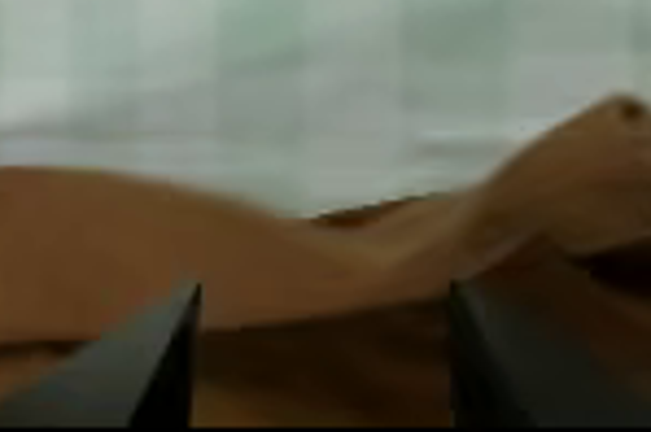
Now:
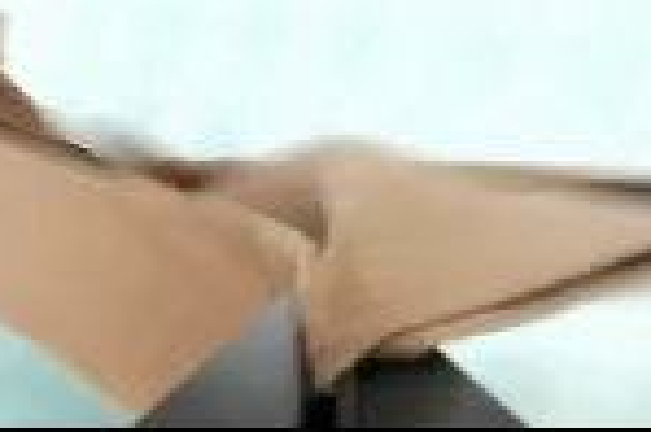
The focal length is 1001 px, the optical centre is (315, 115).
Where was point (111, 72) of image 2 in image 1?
out of view
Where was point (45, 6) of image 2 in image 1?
out of view
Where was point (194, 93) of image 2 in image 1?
out of view
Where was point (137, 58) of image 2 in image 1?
out of view
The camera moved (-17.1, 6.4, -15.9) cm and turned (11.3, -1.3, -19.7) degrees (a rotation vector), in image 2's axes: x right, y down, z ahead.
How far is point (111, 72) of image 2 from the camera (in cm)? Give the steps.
Match in image 1: out of view, so can't triangulate
Estimated depth ≈ 71.6 cm
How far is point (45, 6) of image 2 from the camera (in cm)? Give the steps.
Match in image 1: out of view, so can't triangulate
Estimated depth ≈ 77.3 cm
